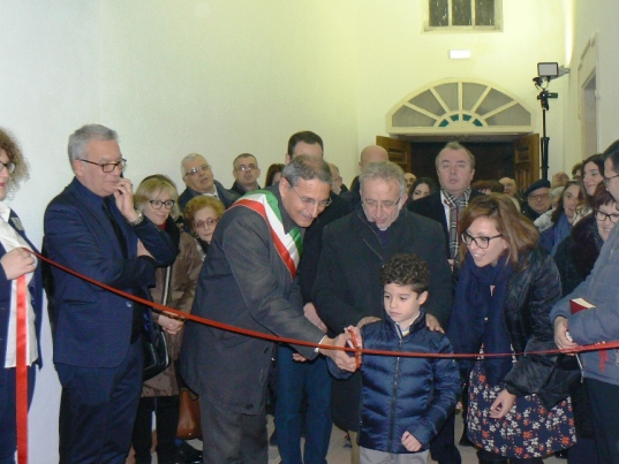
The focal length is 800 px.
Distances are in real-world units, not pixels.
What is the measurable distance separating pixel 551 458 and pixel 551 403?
1868 mm

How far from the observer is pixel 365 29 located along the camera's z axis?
12081 millimetres

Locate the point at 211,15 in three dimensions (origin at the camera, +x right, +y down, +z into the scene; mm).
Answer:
(-767, -1697, 6314)

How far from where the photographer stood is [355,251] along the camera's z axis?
3496 mm

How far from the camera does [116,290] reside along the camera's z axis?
3157 millimetres

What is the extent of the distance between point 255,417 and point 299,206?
86 cm

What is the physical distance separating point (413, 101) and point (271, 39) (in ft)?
15.3

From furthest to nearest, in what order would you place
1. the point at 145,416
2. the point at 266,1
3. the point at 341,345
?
the point at 266,1 > the point at 145,416 > the point at 341,345

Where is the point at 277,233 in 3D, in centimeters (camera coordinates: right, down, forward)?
(-12, 0, 303)

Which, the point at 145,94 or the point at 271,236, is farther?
the point at 145,94

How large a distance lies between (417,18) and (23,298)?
10024mm

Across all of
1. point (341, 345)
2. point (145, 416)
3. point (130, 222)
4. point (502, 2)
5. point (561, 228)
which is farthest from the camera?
point (502, 2)

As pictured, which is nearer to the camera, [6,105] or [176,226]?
[6,105]

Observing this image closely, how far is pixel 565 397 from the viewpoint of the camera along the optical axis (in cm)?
299

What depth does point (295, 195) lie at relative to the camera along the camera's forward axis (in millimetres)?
2979

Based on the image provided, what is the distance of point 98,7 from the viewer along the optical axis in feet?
14.7

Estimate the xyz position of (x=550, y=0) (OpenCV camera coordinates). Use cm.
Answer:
(352, -339, 1170)

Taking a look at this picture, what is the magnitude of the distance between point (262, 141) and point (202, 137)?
1482mm

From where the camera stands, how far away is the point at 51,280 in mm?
3348

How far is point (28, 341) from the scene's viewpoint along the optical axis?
9.86ft

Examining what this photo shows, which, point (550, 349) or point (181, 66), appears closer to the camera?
point (550, 349)

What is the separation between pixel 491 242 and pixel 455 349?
0.46m

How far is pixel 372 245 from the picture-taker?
11.4ft
